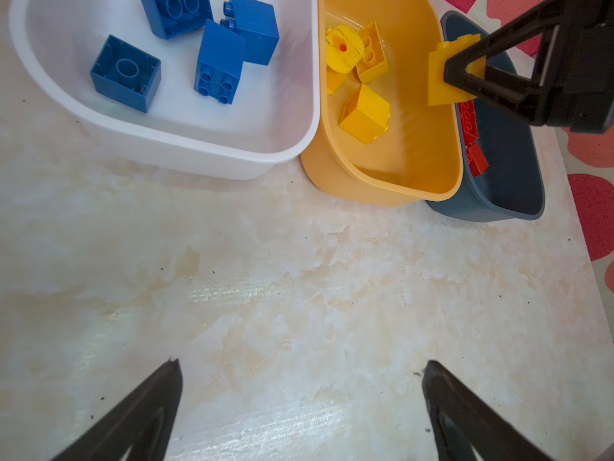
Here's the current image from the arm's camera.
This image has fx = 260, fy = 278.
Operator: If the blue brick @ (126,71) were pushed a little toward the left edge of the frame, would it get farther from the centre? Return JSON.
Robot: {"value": "yes"}
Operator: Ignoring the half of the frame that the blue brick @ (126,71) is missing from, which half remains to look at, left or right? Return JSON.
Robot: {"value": "left"}
